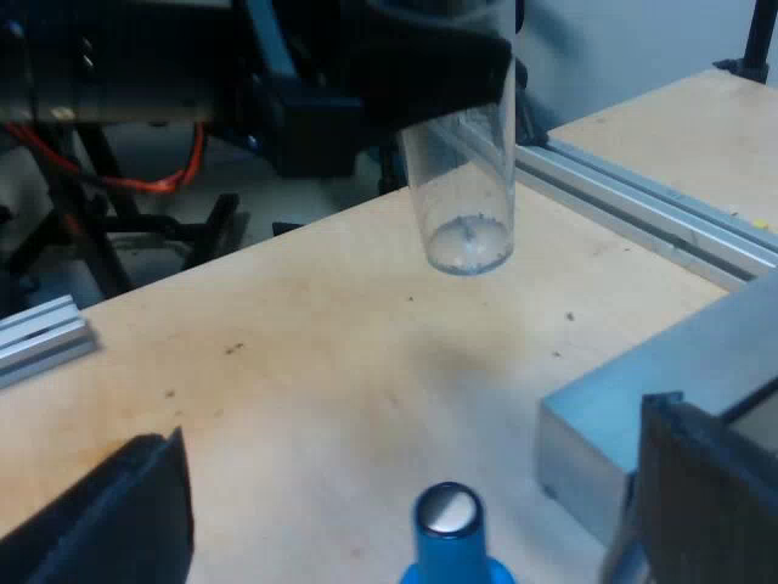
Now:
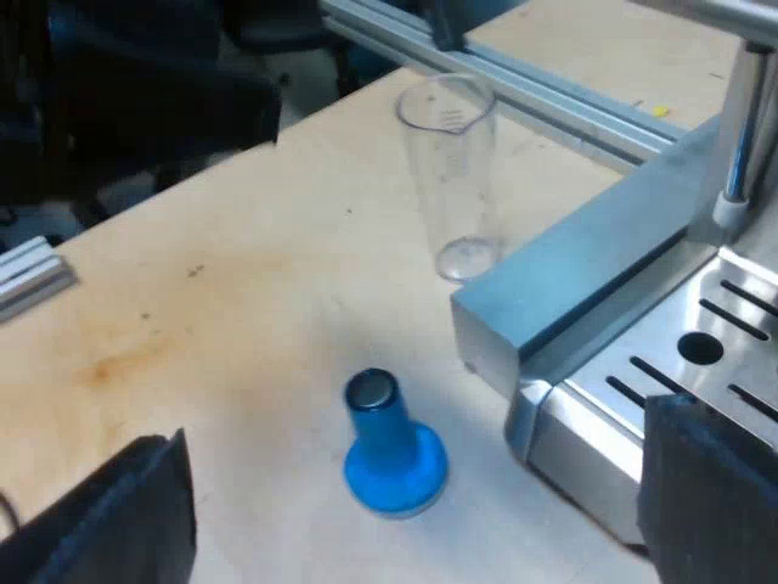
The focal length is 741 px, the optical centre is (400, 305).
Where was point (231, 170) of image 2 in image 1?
[282, 246]
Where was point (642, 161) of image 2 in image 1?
[752, 276]
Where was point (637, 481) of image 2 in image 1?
out of view
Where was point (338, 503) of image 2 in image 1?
out of view
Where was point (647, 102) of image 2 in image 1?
[743, 214]
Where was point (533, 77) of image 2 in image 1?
[619, 176]
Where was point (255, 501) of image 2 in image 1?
out of view
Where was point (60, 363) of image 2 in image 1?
[65, 439]
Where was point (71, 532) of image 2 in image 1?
on the gripper
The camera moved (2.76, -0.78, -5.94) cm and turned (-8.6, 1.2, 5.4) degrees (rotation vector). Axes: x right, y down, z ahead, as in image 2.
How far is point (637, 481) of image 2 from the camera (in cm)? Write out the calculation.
In image 1: out of view, so can't triangulate
Depth ≈ 29.0 cm
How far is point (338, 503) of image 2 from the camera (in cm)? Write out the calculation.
In image 1: out of view, so can't triangulate
Depth ≈ 36.2 cm
